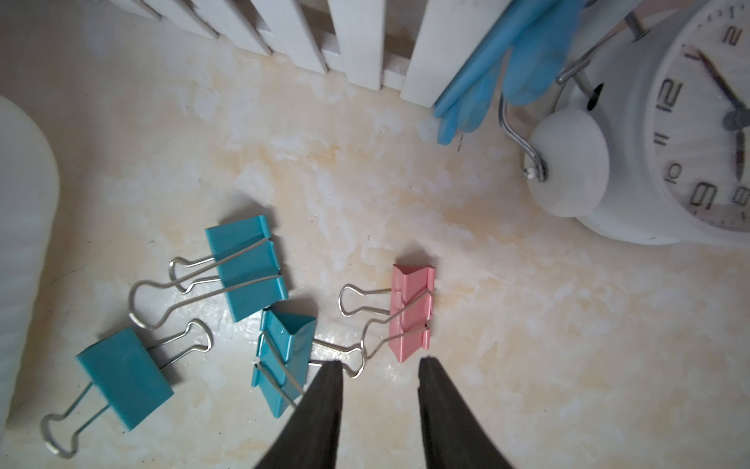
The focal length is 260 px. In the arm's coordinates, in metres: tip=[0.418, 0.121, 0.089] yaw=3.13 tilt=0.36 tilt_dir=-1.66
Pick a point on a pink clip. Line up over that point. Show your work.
Pink clip: at (409, 312)
Going straight down, the gripper lands at: (375, 302)
Offset right in the picture ≈ 0.020 m
Offset up in the picture ≈ 0.001 m
Picture right, in the arm's axes = (cos(yaw), sin(yaw)) = (cos(3.13), sin(3.13)) = (-1.000, 0.012)
Picture up, in the arm's axes = (-sin(yaw), cos(yaw)) = (-0.012, -1.000)
Move = offset right * picture right + offset up * picture up = 0.020 * (-1.000, 0.012) + 0.001 * (-0.012, -1.000) = (-0.020, -0.001) m
New position = tip + move = (0.418, 0.121) + (-0.020, -0.001) = (0.398, 0.120) m
Length of the move = sqrt((-0.020)^2 + (-0.001)^2) = 0.02002 m
Already lined up (within 0.02 m)? 0.02002 >= 0.02, so no
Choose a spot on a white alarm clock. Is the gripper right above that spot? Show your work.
White alarm clock: at (669, 142)
Going straight down, the gripper lands at: (375, 302)
Offset right in the picture ≈ 0.126 m
Offset up in the picture ≈ 0.085 m
Picture right, in the arm's axes = (cos(yaw), sin(yaw)) = (cos(3.13), sin(3.13)) = (-1.000, 0.012)
Picture up, in the arm's axes = (-sin(yaw), cos(yaw)) = (-0.012, -1.000)
Move = offset right * picture right + offset up * picture up = 0.126 * (-1.000, 0.012) + 0.085 * (-0.012, -1.000) = (-0.127, -0.083) m
New position = tip + move = (0.418, 0.121) + (-0.127, -0.083) = (0.291, 0.038) m
Length of the move = sqrt((-0.127)^2 + (-0.083)^2) = 0.152 m
Lined up (within 0.02 m)? 0.152 >= 0.02, so no
